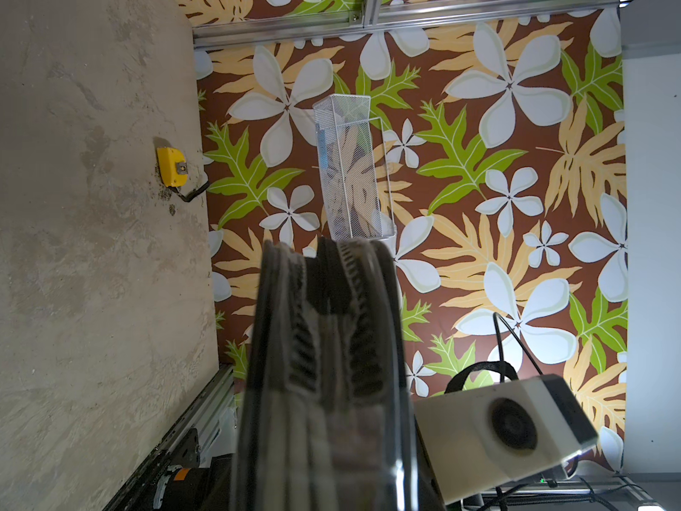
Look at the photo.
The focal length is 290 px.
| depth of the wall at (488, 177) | 26.7 in |
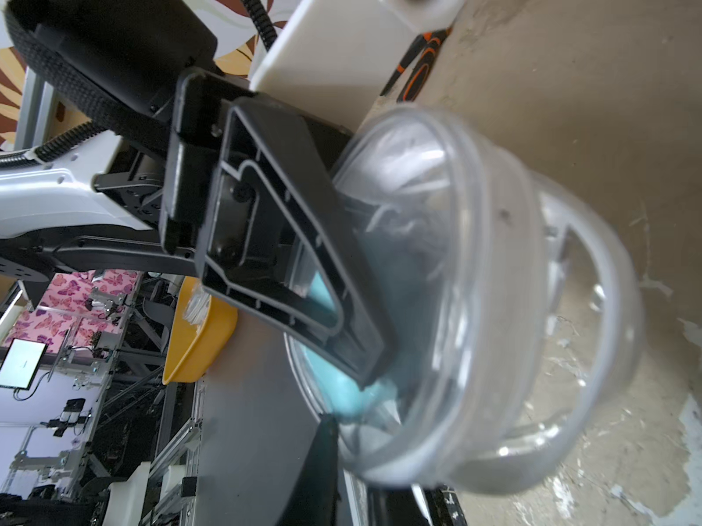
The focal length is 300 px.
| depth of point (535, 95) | 10.9 in |
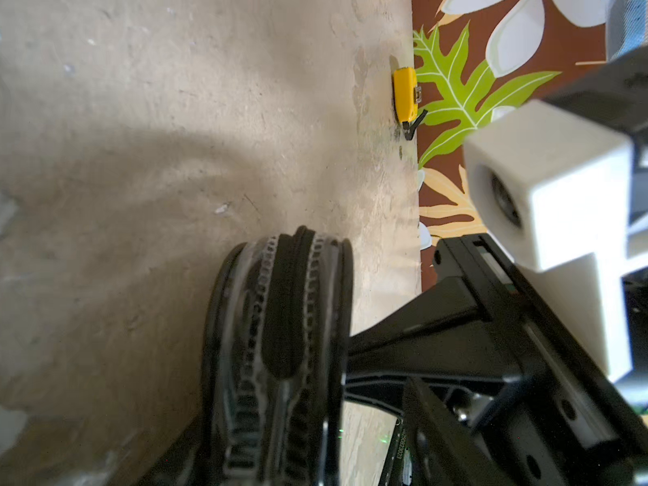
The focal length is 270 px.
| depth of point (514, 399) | 4.1 in |
